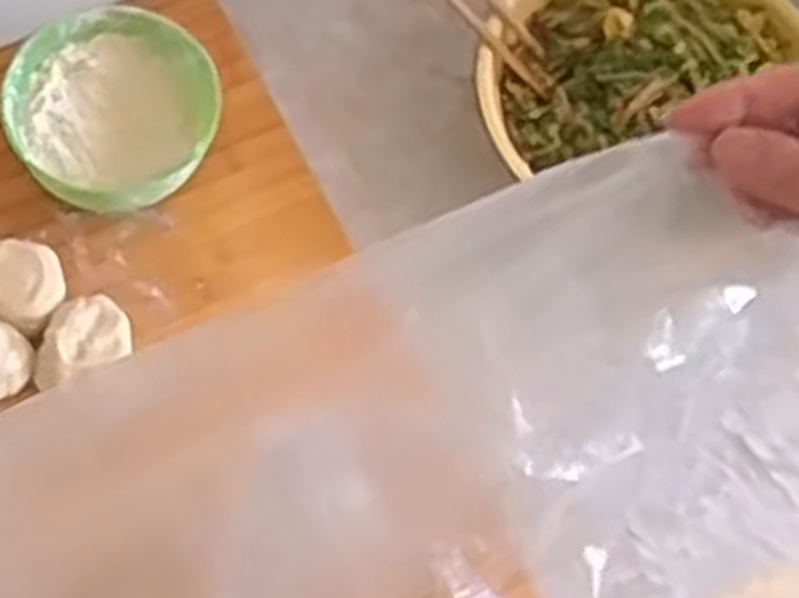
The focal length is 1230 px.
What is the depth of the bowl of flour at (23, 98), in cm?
74.6
